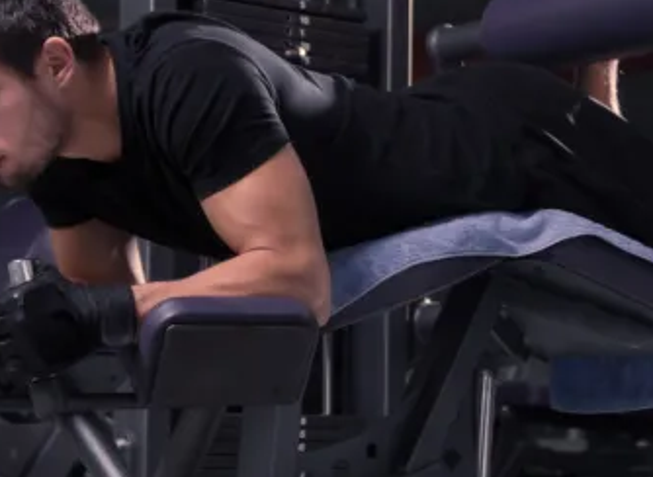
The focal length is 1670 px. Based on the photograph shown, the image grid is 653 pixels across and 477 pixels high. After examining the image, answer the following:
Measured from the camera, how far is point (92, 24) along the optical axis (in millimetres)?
1844

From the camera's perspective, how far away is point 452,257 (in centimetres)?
180

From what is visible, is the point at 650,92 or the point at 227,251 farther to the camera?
the point at 650,92

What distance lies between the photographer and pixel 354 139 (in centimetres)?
193

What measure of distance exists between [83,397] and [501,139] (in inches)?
24.1

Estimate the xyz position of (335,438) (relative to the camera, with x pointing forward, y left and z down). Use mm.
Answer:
(2478, -13, 296)

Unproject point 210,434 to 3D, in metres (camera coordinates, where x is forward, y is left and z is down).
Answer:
(1.64, 0.11, 0.19)

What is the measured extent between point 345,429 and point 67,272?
2.01ft

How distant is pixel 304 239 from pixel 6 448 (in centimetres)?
195

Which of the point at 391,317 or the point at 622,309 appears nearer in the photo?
the point at 622,309

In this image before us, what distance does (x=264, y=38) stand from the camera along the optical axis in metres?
2.47

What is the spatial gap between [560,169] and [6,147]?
2.22 ft

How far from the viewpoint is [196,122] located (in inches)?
65.9

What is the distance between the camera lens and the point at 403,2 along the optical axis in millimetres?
2711

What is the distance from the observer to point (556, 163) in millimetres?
2026

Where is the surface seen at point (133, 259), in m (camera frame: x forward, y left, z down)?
(2.12, 0.24, 0.03)

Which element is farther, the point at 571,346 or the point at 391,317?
the point at 391,317

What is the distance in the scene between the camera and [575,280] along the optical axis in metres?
1.86

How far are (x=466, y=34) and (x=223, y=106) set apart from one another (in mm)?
786

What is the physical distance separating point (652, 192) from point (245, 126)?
62 cm

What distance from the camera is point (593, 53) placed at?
2.10m

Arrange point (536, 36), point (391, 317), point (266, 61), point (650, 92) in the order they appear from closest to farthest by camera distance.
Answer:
point (266, 61) < point (536, 36) < point (391, 317) < point (650, 92)

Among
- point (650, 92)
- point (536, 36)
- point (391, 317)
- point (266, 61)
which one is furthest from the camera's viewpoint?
point (650, 92)
